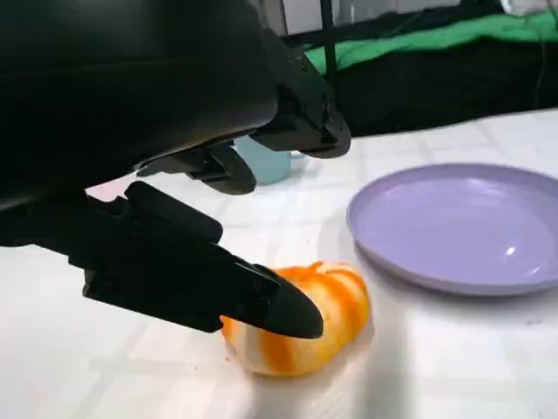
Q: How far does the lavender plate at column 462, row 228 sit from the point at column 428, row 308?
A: It comes to 0.107 m.
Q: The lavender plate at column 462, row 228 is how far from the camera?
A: The lavender plate at column 462, row 228 sits about 0.318 m away.
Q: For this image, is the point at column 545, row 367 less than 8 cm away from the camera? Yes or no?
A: No.
